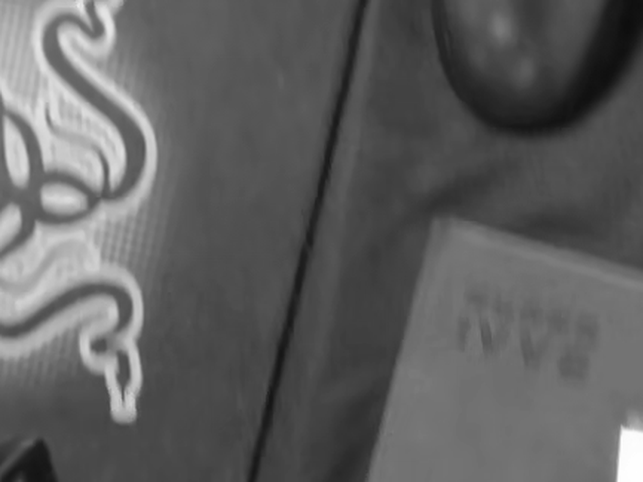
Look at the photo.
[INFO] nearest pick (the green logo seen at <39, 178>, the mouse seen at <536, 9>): The mouse
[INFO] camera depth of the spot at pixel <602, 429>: 10.5 inches
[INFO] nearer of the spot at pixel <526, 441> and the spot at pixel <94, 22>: The spot at pixel <526, 441>
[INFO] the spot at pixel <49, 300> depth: 12.9 inches
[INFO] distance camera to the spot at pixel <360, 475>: 11.5 inches
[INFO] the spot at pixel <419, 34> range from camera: 11.6 inches
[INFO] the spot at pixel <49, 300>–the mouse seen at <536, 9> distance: 7.6 inches
